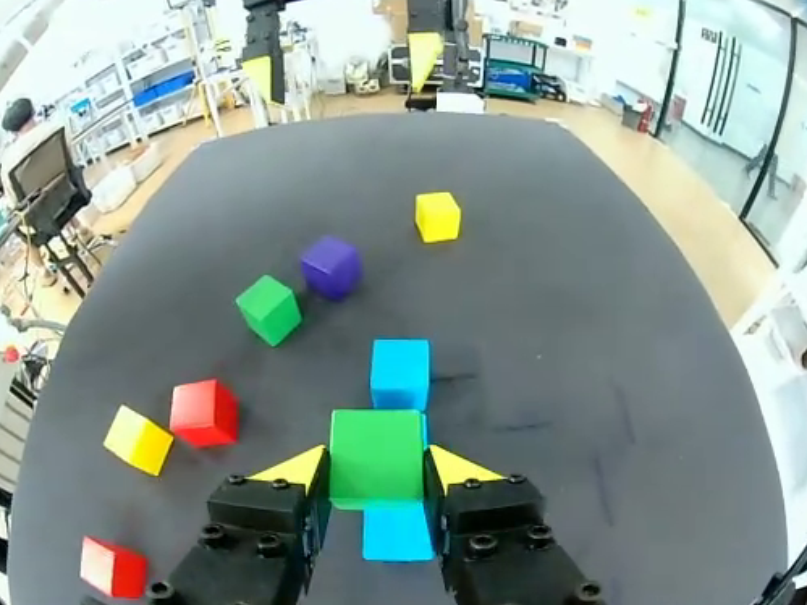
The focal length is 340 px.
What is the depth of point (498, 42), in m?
2.700
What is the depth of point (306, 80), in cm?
256.2
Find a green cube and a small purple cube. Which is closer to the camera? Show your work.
Green cube: at (269, 306), depth ≈ 20.8 cm
Small purple cube: at (330, 261), depth ≈ 23.1 cm
Compare the depths: 20.8 < 23.1
Closer to the camera: green cube
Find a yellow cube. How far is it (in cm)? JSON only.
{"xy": [136, 439], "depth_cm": 15.1}
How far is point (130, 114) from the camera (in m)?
2.719
